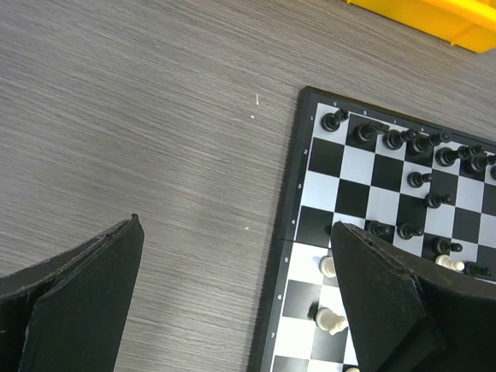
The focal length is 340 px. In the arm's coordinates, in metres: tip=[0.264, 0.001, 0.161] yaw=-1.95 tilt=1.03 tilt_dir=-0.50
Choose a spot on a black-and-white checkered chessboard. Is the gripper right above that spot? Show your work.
Black-and-white checkered chessboard: at (349, 181)
Going straight down, the gripper lands at: (206, 232)
Gap right in the picture: about 0.126 m
Gap up in the picture: about 0.046 m
Picture right, in the arm's axes = (cos(yaw), sin(yaw)) = (cos(-1.95), sin(-1.95)) = (-0.370, -0.929)
Picture up, in the arm's axes = (-sin(yaw), cos(yaw)) = (0.929, -0.370)
Move = gap right * picture right + gap up * picture up = 0.126 * (-0.370, -0.929) + 0.046 * (0.929, -0.370) = (-0.004, -0.134) m
Goal = tip + move = (0.264, 0.001) + (-0.004, -0.134) = (0.260, -0.133) m
Distance to move = sqrt((-0.004)^2 + (-0.134)^2) = 0.134 m
Lined up (within 0.02 m)? 0.134 >= 0.02, so no
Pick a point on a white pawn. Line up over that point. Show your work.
White pawn: at (329, 322)
Going straight down, the gripper lands at: (206, 232)
Gap right in the picture: about 0.102 m
Gap up in the picture: about -0.075 m
Picture right, in the arm's axes = (cos(yaw), sin(yaw)) = (cos(-1.95), sin(-1.95)) = (-0.370, -0.929)
Picture up, in the arm's axes = (-sin(yaw), cos(yaw)) = (0.929, -0.370)
Move = gap right * picture right + gap up * picture up = 0.102 * (-0.370, -0.929) + (-0.075) * (0.929, -0.370) = (-0.107, -0.067) m
Goal = tip + move = (0.264, 0.001) + (-0.107, -0.067) = (0.157, -0.066) m
Distance to move = sqrt((-0.107)^2 + (-0.067)^2) = 0.126 m
Lined up to begin with (within 0.02 m)? 0.126 >= 0.02, so no
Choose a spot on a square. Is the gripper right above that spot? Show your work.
Square: at (386, 168)
Going straight down, the gripper lands at: (206, 232)
Gap right in the picture: about 0.165 m
Gap up in the picture: about 0.059 m
Picture right, in the arm's axes = (cos(yaw), sin(yaw)) = (cos(-1.95), sin(-1.95)) = (-0.370, -0.929)
Picture up, in the arm's axes = (-sin(yaw), cos(yaw)) = (0.929, -0.370)
Move = gap right * picture right + gap up * picture up = 0.165 * (-0.370, -0.929) + 0.059 * (0.929, -0.370) = (-0.006, -0.175) m
Goal = tip + move = (0.264, 0.001) + (-0.006, -0.175) = (0.258, -0.174) m
Distance to move = sqrt((-0.006)^2 + (-0.175)^2) = 0.175 m
Lined up (within 0.02 m)? 0.175 >= 0.02, so no
